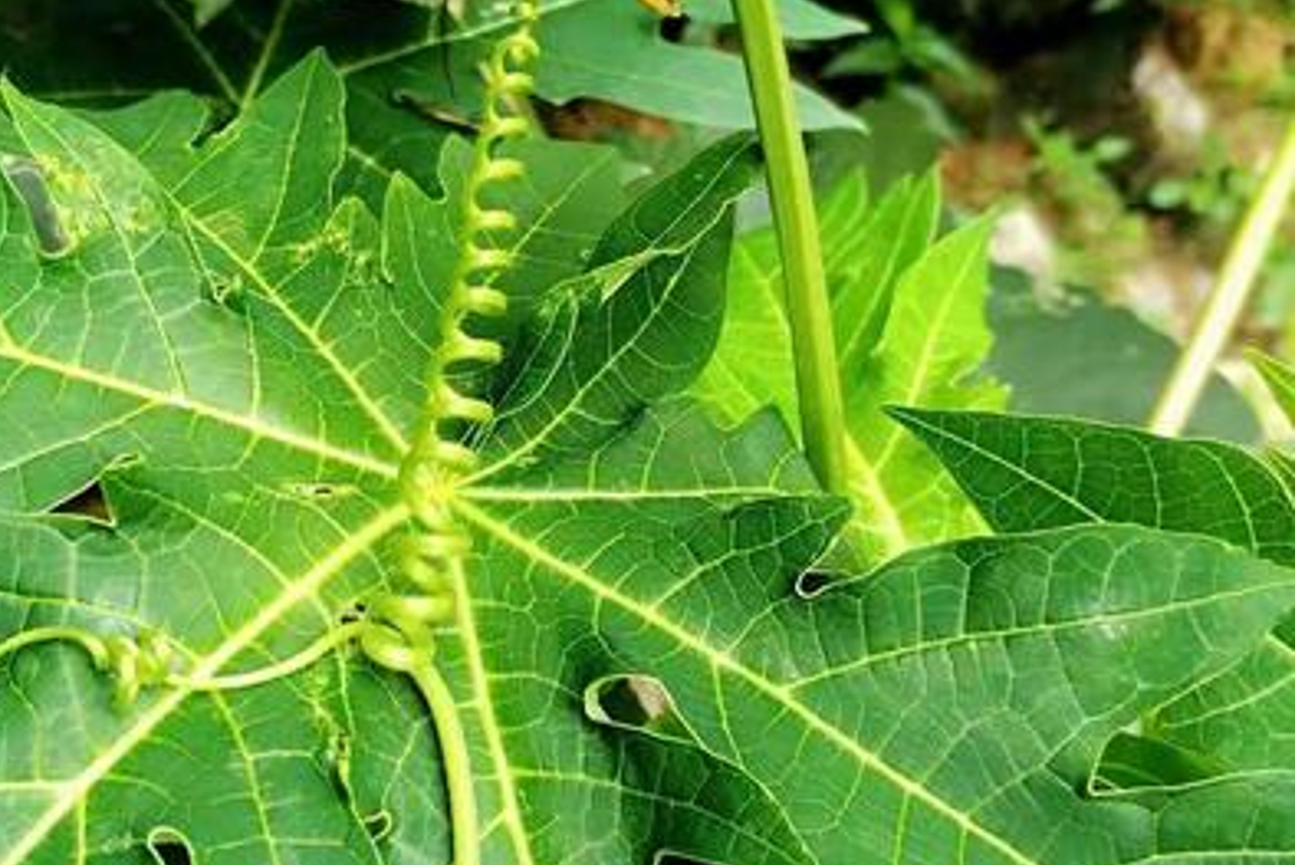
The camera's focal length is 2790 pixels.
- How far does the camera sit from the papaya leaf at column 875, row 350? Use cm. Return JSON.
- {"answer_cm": 55.4}
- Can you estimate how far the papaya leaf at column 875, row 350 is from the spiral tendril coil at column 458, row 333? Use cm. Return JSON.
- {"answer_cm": 12.1}
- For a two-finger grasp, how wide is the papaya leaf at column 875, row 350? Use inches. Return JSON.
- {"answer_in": 3.0}
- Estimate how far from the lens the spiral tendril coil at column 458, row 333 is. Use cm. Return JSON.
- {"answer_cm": 46.4}
